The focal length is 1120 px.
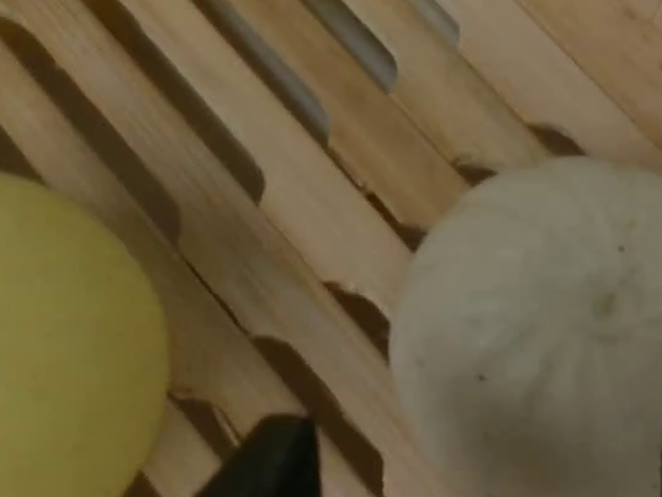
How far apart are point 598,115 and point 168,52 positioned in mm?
72

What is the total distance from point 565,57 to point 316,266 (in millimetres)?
54

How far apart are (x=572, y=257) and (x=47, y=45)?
0.097m

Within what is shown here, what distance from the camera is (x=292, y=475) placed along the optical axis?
0.337ft

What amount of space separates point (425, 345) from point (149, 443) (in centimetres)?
4.1

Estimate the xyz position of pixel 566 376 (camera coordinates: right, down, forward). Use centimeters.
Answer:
(3.0, 1.6, 13.9)

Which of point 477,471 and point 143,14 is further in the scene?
point 143,14

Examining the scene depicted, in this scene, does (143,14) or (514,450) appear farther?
(143,14)

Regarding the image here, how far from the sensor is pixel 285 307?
0.577 feet

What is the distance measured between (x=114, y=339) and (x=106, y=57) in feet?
0.187

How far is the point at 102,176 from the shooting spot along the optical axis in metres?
0.184

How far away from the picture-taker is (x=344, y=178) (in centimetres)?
18.1

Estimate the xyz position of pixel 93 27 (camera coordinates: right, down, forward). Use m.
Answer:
(-0.039, -0.037, 0.190)

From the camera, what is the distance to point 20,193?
0.158m

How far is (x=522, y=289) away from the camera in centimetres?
14.3

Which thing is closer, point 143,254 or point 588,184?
point 588,184

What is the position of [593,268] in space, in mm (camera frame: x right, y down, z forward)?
(34, 3, 143)

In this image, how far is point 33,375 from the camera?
0.146m

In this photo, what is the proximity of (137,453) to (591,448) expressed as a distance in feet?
0.202

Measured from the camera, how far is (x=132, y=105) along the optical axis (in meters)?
0.186

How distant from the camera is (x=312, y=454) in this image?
0.111m
